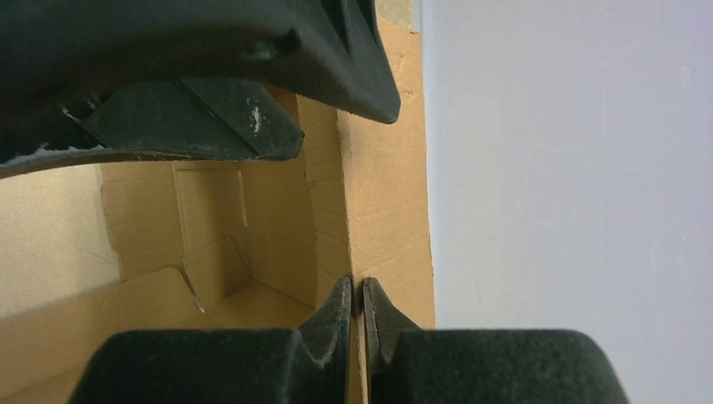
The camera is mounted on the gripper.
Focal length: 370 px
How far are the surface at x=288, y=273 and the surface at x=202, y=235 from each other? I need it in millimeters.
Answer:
106 mm.
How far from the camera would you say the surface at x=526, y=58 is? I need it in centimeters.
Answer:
44.7 cm.
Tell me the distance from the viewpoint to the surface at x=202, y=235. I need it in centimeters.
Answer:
36.8 cm.
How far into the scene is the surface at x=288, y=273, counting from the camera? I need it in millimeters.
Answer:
335 mm.
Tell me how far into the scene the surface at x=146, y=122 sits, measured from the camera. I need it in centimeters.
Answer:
9.5 cm.
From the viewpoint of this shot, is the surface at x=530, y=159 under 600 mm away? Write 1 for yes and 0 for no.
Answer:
1
